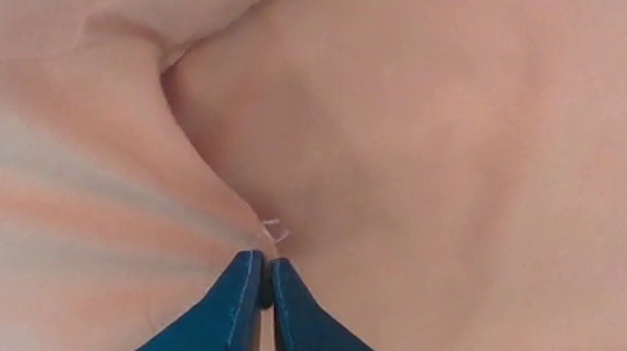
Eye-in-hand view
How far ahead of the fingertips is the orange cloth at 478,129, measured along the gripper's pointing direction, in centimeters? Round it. 4 cm.
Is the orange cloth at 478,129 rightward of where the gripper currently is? Yes.
